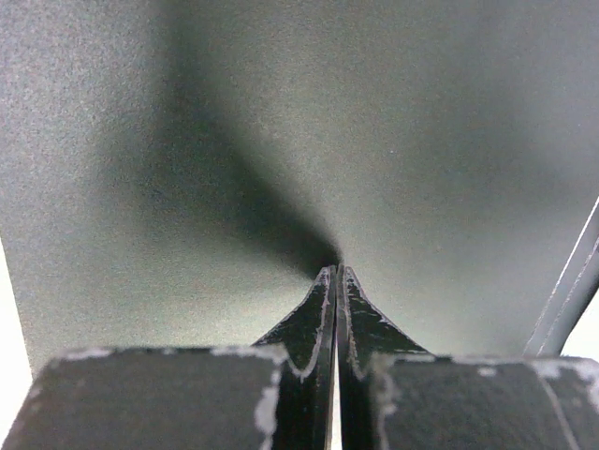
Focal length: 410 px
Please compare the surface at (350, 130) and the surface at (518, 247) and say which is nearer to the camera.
Closer: the surface at (350, 130)
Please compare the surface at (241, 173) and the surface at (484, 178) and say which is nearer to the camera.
Closer: the surface at (241, 173)
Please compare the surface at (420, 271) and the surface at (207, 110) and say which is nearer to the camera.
Closer: the surface at (207, 110)
